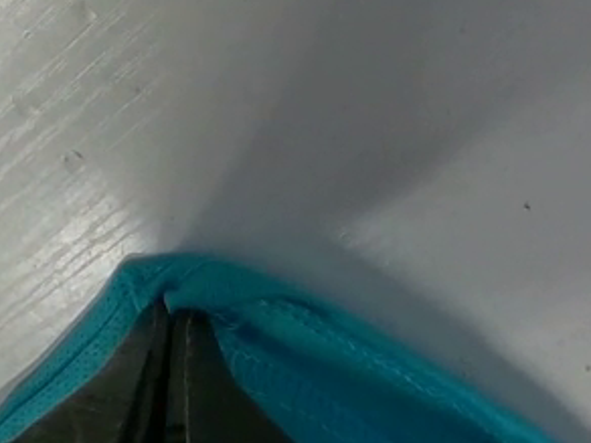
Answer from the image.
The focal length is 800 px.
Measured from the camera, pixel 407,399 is 6.4 inches away.
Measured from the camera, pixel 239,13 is 4.7 inches away.
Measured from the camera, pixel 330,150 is 5.2 inches away.
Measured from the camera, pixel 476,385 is 6.5 inches away.
